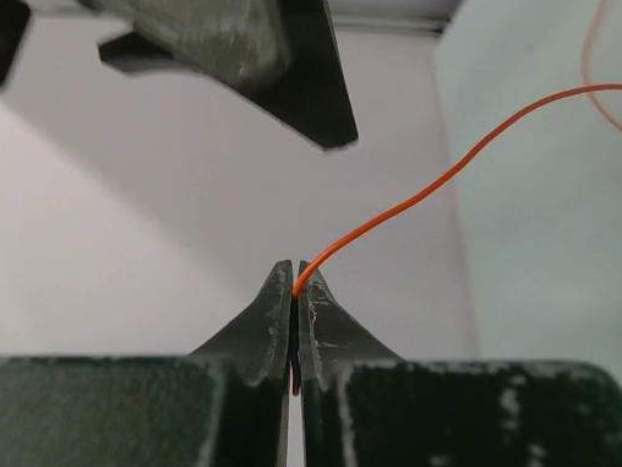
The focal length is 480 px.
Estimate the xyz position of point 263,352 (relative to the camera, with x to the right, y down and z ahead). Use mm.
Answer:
(-8, 20, 80)

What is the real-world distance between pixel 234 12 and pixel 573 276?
508 mm

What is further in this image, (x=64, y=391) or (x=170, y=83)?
(x=170, y=83)

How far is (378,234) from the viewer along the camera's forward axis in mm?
739

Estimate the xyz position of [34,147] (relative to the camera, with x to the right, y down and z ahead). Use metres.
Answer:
(-0.415, -0.129, 0.702)

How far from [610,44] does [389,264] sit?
395 mm

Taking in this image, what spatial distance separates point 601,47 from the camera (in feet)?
1.500

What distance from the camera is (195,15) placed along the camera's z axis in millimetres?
95

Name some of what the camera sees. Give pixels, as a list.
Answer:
- thin orange wire (448, 174)

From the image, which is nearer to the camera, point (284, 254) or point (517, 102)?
point (517, 102)

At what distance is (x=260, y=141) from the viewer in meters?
0.759

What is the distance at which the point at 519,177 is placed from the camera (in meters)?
0.594

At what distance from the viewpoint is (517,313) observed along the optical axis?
0.601 metres

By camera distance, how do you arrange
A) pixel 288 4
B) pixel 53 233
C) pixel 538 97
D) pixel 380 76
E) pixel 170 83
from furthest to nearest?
pixel 380 76 → pixel 170 83 → pixel 53 233 → pixel 538 97 → pixel 288 4

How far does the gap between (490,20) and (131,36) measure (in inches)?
23.50

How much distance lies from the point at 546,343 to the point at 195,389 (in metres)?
0.592

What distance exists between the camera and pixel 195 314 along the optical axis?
668 millimetres

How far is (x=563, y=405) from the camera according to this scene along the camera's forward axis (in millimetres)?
33
